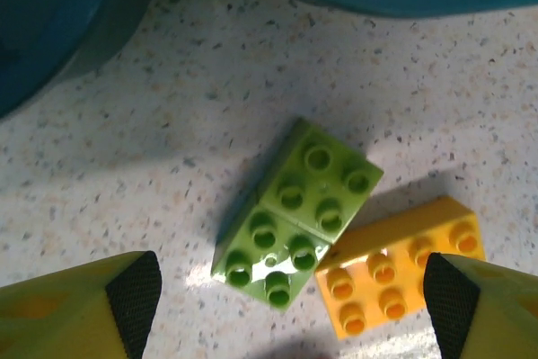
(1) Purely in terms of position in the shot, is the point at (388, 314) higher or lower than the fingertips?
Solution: Lower
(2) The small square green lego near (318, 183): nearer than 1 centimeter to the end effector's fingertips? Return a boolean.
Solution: False
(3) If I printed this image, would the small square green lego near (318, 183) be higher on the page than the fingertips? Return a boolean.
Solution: True
